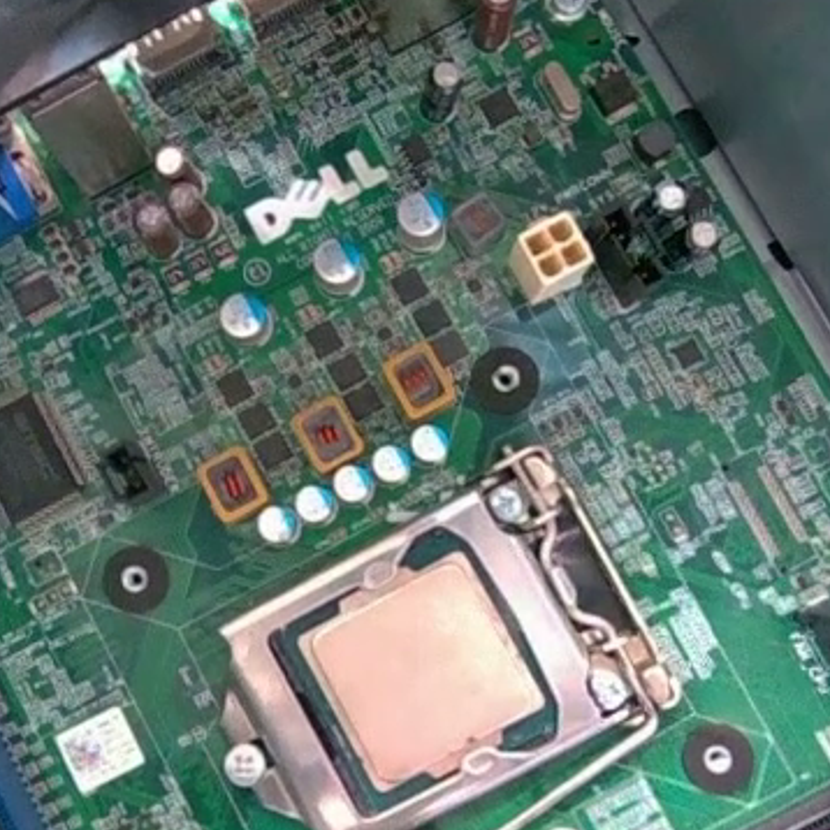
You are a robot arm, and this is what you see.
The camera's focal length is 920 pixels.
Range to the board at (736, 494), in cm? Just the number. 16.1
Tell me the width of the small white sticker at (98, 750) in the real world. [cm] Just the number. 1.3
The green motherboard at (82, 355) and the board at (736, 494): distance, in cm? Just the number. 12.0
